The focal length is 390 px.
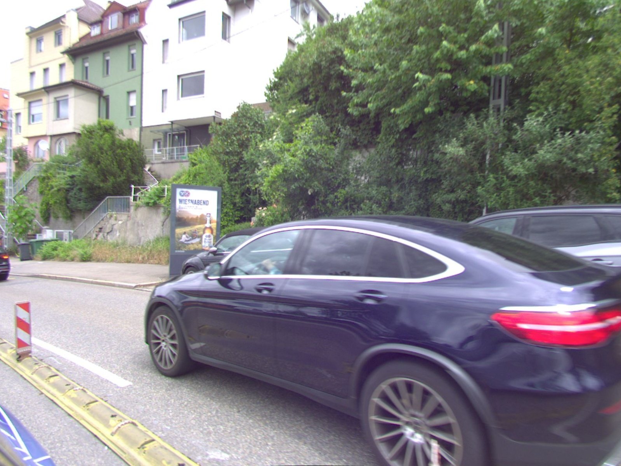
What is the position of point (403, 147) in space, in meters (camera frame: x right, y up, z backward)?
(2.62, 2.34, -10.82)

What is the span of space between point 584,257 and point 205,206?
1050 cm

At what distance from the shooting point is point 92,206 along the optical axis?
74.4ft

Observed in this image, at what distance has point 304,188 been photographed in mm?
9895

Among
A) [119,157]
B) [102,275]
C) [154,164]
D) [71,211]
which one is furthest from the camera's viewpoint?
[154,164]

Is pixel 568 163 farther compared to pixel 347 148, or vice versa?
pixel 347 148

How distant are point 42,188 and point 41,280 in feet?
55.5

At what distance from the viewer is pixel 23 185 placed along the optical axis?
2967 cm

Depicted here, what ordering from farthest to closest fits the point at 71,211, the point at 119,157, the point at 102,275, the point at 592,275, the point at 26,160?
the point at 26,160
the point at 71,211
the point at 119,157
the point at 102,275
the point at 592,275

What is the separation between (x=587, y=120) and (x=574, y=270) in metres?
6.43

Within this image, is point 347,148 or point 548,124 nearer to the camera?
point 548,124

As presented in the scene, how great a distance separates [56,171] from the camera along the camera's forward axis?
86.9 ft

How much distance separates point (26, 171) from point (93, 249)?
45.7ft

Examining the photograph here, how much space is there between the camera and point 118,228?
66.0 ft

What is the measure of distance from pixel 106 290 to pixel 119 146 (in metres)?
14.3

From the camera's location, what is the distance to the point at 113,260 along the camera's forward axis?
56.6 ft

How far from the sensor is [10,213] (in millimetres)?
23313

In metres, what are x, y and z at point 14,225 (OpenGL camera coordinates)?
(-17.71, 0.44, -23.50)

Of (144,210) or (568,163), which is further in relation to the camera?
(144,210)

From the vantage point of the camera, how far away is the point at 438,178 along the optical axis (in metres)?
10.1

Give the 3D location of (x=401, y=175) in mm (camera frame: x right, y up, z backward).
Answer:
(2372, 1460, -10002)

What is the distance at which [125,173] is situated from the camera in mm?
21568

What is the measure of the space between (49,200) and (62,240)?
7.80ft
